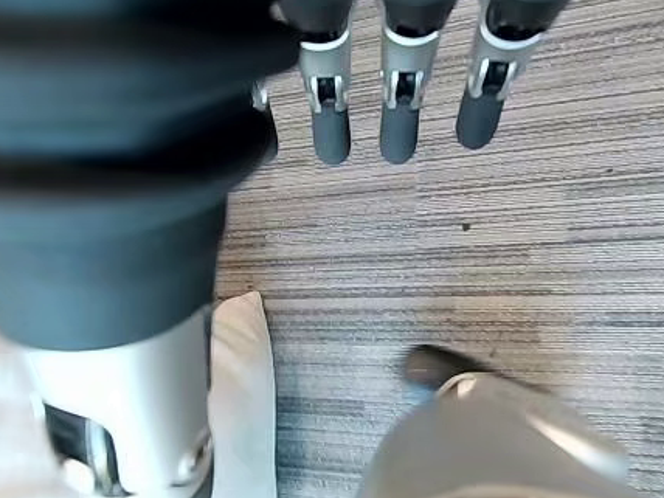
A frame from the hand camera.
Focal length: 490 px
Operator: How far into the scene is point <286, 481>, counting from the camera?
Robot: ~65.4 cm.
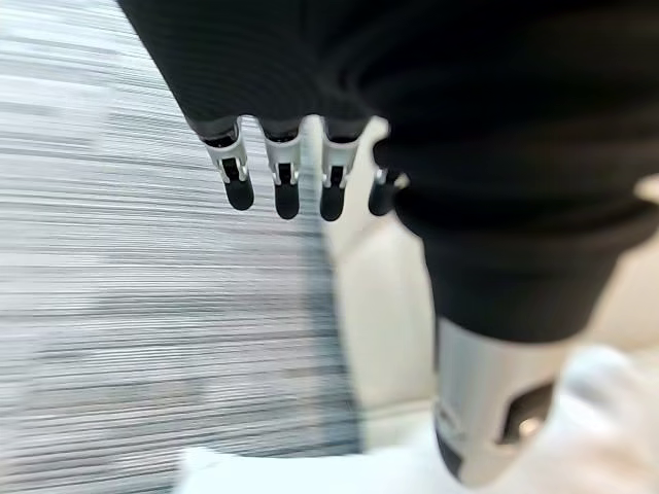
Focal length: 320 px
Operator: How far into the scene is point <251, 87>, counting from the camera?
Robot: ~8.6 cm.
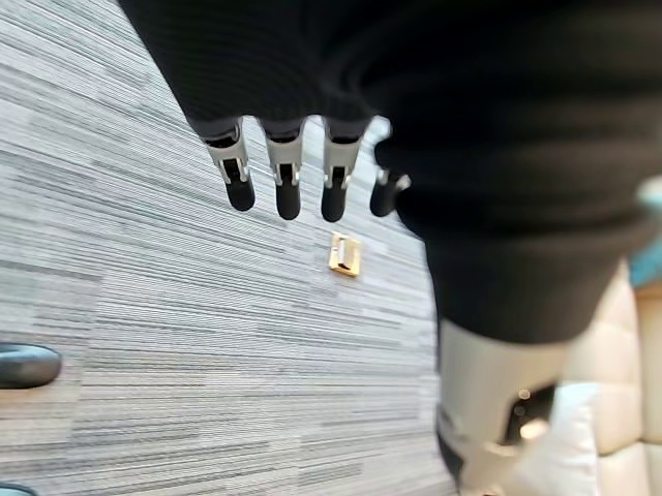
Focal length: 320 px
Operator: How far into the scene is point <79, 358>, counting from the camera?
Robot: ~54.7 cm.
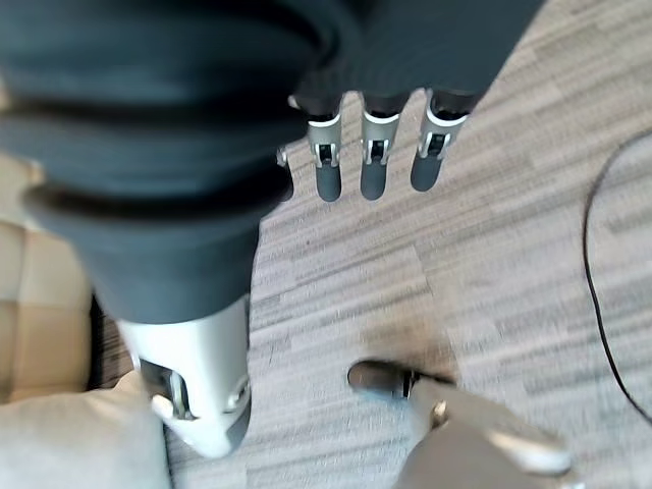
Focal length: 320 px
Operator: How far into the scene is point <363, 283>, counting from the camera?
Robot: ~67.7 cm.
